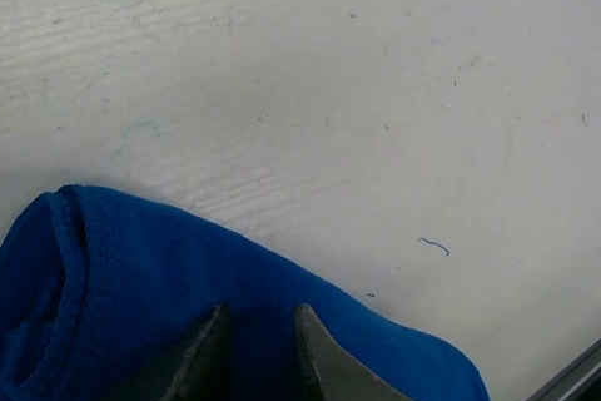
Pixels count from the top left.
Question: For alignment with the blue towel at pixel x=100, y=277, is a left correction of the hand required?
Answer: Yes

